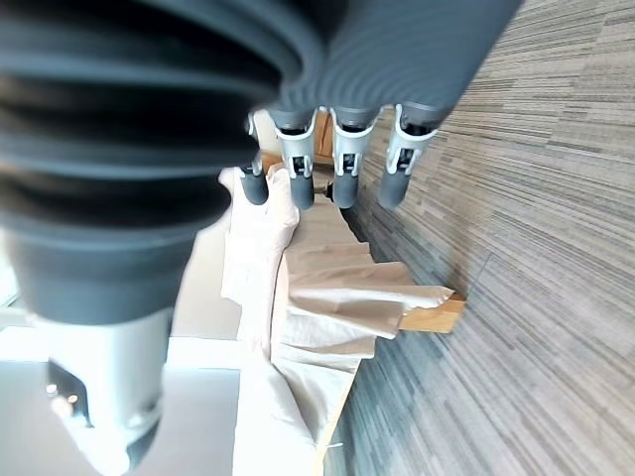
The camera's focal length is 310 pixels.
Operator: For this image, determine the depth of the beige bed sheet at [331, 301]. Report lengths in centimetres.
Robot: Roughly 83.5 cm
